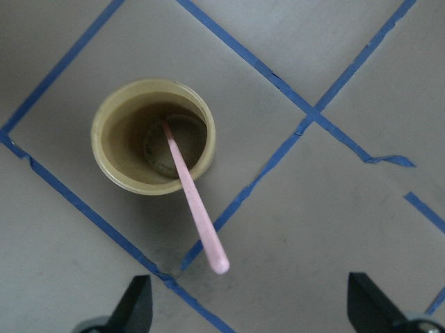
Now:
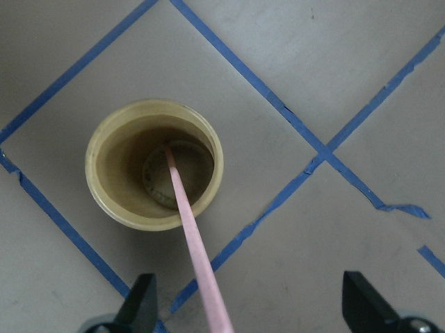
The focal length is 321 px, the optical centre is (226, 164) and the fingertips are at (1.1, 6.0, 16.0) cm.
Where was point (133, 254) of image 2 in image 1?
[142, 220]
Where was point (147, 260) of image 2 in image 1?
[155, 224]
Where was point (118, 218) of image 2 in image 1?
[126, 186]
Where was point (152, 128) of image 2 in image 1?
[148, 105]
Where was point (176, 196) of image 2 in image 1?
[176, 163]
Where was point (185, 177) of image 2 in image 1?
[183, 147]
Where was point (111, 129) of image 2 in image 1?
[111, 109]
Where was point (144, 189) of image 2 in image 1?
[147, 162]
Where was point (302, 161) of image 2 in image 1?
[292, 123]
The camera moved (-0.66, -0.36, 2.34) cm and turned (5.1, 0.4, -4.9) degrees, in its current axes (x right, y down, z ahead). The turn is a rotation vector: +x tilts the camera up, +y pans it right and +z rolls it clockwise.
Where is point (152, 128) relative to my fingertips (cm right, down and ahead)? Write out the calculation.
Match in image 1: (148, 105)
Lens distortion: small
Without the rotation = (148, 105) rotated by (-5.1, -0.4, 4.9) degrees = (151, 128)
Shift in x = 151 - 152 = -1 px, too small to triangulate
Estimated depth ≈ 24.7 cm
Right of the camera = (x - centre x) × depth / focal length = (152 - 226) × 24.7 / 321 = -5.7 cm
Down from the camera = (y - centre y) × depth / focal length = (128 - 164) × 24.7 / 321 = -2.8 cm
From the fingertips = (right, down, depth) - fingertips = (-5.7, -2.8, 24.7) - (1.1, 6.0, 16.0) = (-6.8, -8.8, 8.7) cm
Is that point where the fingertips would close? no
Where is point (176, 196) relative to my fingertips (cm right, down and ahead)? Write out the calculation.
Match in image 1: (176, 163)
Lens distortion: small
Without the rotation = (176, 163) rotated by (-5.1, -0.4, 4.9) degrees = (173, 187)
Shift in y = 187 - 196 = -9 px, too small to triangulate
Estimated depth ≈ 20.6 cm
Right of the camera = (x - centre x) × depth / focal length = (176 - 226) × 20.6 / 321 = -3.2 cm
Down from the camera = (y - centre y) × depth / focal length = (196 - 164) × 20.6 / 321 = 2.1 cm
From the fingertips = (right, down, depth) - fingertips = (-3.2, 2.1, 20.6) - (1.1, 6.0, 16.0) = (-4.3, -3.9, 4.6) cm
Is that point where the fingertips would close? no
